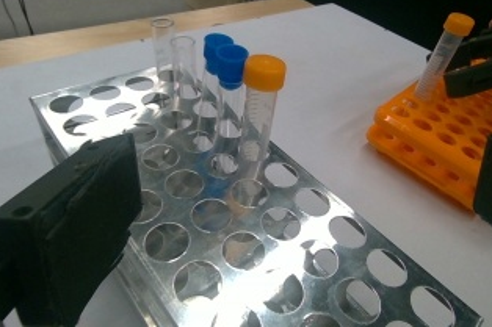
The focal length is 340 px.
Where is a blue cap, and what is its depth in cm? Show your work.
Pixel: (231, 52)
Endpoints: (232, 44), (232, 88)
Size in the image = 88 − 44 = 44 px
True size ≈ 2.3 cm
Distance = focal length × true size / size in the image = 340 × 2.3 / 44 = 17.8 cm
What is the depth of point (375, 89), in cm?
43.0
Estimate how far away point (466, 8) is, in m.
1.025
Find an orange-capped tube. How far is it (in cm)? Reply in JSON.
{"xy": [265, 68], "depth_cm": 16.3}
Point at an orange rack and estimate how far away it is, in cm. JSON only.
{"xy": [431, 135], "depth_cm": 28.7}
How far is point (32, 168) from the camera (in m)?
0.252
